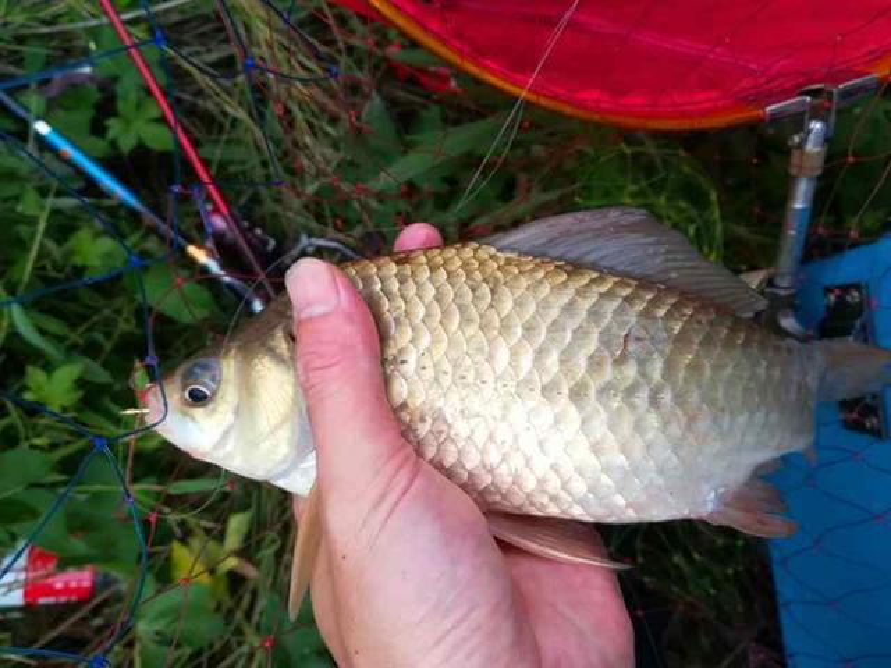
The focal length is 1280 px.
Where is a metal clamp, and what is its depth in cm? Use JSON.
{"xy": [803, 184], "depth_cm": 47.3}
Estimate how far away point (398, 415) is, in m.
0.404
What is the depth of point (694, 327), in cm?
41.6
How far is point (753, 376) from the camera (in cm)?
41.9
